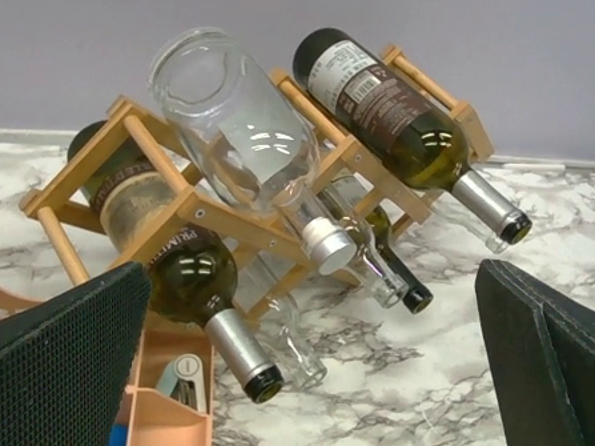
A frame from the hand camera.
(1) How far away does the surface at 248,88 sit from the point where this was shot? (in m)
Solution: ~0.465m
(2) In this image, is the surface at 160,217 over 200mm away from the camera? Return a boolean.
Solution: True
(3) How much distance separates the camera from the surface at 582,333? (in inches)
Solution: ~3.6in
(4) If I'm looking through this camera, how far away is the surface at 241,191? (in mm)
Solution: ~452mm
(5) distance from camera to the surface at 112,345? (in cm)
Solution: ~12.9cm
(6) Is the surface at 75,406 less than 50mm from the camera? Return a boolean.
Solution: False
